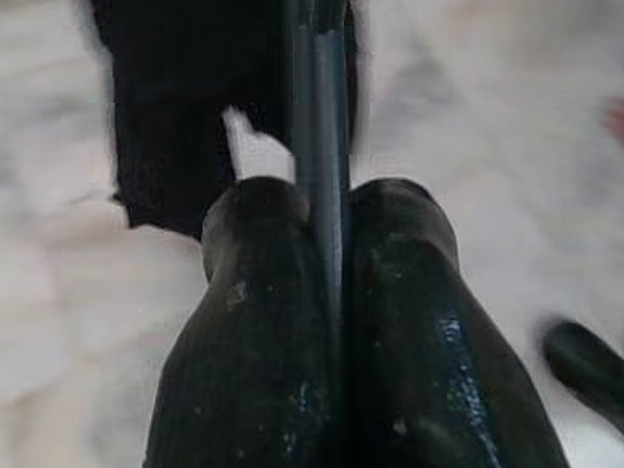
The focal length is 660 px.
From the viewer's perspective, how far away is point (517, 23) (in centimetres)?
95.5

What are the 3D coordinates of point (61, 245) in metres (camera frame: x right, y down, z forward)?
(-0.332, 0.015, 0.852)

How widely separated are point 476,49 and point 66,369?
0.708 metres

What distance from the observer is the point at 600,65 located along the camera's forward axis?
3.091ft

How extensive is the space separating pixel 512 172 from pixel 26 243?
65.6cm

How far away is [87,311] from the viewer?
831mm

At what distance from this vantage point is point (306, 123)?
3.46 inches

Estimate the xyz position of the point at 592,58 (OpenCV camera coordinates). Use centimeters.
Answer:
(40.2, -25.2, 94.4)

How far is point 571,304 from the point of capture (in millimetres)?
844

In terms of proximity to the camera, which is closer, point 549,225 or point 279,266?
point 279,266

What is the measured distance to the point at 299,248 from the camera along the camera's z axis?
7.6 centimetres

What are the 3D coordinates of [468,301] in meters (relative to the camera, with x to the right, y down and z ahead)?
(0.016, 0.007, 0.068)

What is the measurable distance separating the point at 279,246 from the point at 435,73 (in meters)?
0.903

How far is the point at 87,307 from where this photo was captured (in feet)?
2.731

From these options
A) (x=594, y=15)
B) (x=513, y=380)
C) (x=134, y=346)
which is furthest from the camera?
(x=594, y=15)

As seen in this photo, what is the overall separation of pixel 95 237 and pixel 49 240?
62mm

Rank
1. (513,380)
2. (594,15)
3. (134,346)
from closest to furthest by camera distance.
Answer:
1. (513,380)
2. (134,346)
3. (594,15)

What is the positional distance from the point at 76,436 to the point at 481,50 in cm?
74.8

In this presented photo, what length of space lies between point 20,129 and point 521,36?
73.4 cm

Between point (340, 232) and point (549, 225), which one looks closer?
point (340, 232)

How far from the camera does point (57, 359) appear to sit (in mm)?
815

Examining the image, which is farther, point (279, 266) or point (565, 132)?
point (565, 132)

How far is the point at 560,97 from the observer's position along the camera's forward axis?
3.037ft
